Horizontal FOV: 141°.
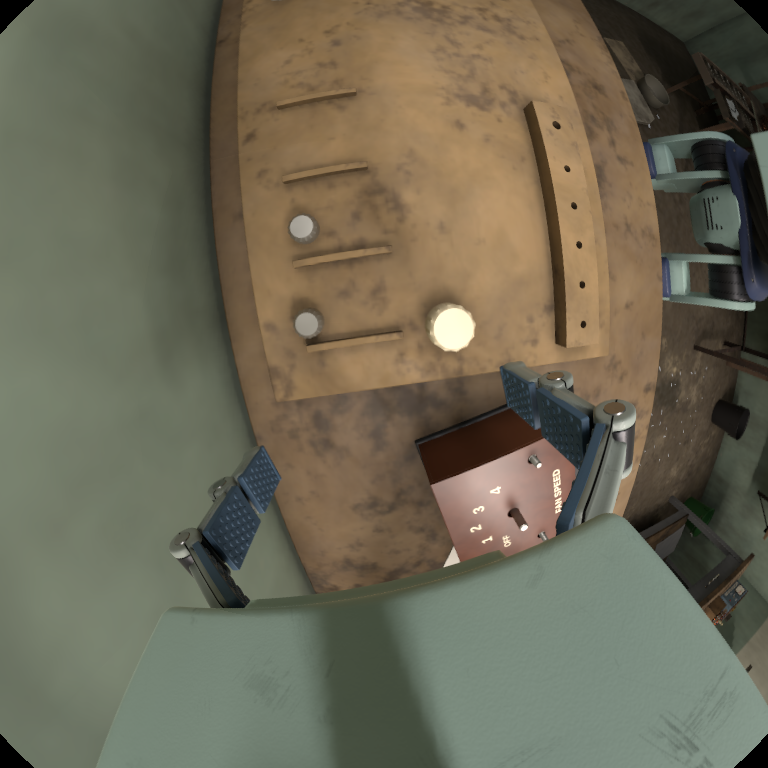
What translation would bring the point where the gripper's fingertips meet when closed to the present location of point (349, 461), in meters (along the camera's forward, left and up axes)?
(0.136, 0.034, -0.054)

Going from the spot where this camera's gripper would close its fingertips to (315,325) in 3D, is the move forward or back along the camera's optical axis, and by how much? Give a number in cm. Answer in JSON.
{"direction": "forward", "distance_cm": 6.7}

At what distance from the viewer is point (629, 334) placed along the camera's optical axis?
0.912ft

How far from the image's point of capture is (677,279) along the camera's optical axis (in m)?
0.402

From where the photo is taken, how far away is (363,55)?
0.173 m

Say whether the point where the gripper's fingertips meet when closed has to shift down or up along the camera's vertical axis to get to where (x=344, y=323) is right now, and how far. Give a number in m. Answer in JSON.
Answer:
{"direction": "up", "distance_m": 0.073}

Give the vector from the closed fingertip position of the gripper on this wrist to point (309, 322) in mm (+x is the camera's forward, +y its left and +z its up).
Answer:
(66, 58, 71)

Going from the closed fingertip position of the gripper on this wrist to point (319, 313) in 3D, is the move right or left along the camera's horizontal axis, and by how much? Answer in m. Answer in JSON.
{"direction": "left", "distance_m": 0.051}

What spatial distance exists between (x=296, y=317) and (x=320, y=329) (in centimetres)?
2.1

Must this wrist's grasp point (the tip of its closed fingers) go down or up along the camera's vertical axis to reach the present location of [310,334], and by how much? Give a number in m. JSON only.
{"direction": "up", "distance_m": 0.062}

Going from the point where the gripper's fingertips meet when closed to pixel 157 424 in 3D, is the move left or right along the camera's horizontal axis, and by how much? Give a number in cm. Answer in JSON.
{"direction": "left", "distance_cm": 13.8}

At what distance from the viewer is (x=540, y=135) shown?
18.9 cm

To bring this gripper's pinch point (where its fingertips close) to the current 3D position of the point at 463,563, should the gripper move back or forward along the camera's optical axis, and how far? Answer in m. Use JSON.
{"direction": "back", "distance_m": 0.121}

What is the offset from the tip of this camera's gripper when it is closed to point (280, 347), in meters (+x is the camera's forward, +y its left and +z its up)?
(0.087, 0.088, 0.055)

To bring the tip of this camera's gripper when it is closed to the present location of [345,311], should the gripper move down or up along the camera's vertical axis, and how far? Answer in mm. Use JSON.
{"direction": "up", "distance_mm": 83}

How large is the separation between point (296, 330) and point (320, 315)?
0.88 inches

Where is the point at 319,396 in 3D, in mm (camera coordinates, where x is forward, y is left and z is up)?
(271, 57, -11)

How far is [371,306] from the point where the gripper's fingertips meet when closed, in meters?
0.119

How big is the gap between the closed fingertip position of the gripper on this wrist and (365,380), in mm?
104

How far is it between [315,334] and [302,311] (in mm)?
21
